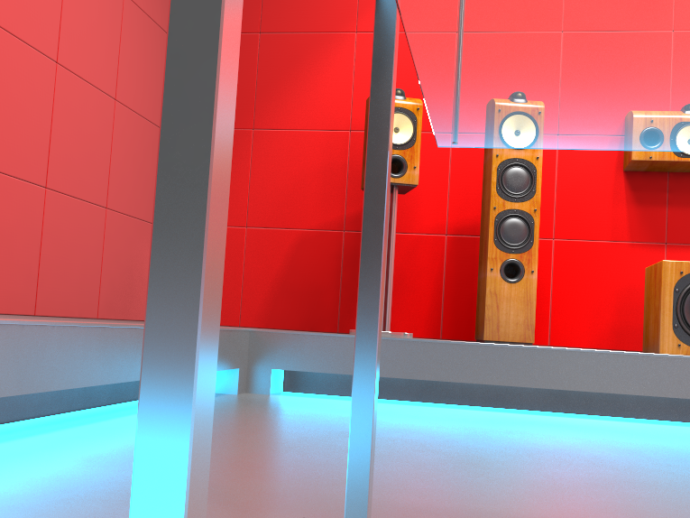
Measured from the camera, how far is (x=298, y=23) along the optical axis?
4.07 meters

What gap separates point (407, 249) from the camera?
3859 mm

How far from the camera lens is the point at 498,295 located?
3211mm

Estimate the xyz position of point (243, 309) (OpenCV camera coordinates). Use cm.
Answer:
(-51, 25, 398)

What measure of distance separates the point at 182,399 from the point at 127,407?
218 centimetres

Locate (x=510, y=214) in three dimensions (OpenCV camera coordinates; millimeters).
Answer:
(668, -180, 3236)

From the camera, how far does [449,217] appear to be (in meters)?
3.84

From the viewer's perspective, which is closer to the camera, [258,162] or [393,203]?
[393,203]

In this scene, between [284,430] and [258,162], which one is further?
[258,162]

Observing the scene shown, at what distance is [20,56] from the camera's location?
2.94m

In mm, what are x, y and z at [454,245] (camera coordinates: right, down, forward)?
(522, -62, 3821)

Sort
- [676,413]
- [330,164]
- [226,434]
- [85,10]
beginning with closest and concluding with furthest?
[226,434]
[676,413]
[85,10]
[330,164]

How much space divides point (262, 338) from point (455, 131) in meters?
2.42

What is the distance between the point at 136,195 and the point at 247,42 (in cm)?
97

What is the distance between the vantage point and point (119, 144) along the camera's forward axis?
12.2 ft

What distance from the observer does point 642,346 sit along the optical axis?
3.37m

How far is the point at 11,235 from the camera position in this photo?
292cm

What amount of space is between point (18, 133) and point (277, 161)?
138cm

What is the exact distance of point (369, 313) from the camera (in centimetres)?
85

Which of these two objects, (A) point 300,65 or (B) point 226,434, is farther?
(A) point 300,65

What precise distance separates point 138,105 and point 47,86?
80cm

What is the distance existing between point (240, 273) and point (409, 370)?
1.29 meters

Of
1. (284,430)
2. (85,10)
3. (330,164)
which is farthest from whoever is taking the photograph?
(330,164)
